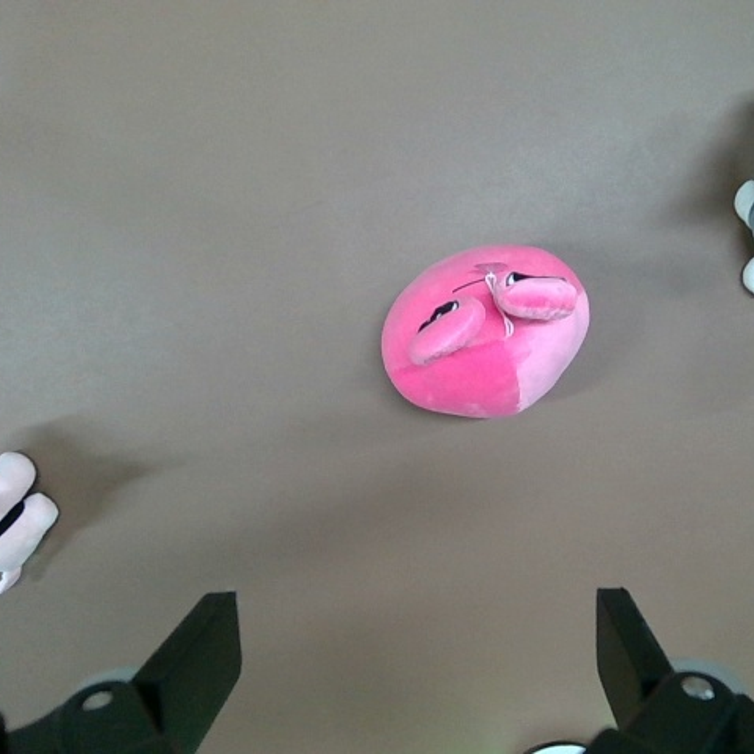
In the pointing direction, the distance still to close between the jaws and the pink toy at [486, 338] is 305mm.
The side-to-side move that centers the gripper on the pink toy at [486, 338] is 35mm to the right.
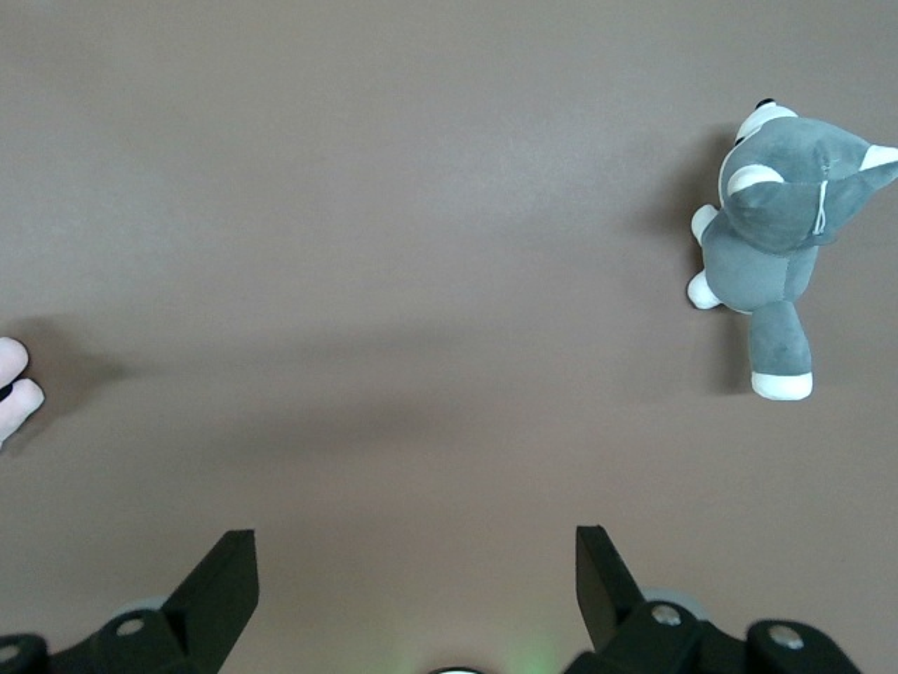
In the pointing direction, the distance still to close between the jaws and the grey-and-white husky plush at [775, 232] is 314mm.
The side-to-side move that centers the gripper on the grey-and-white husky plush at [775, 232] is 292mm to the right.
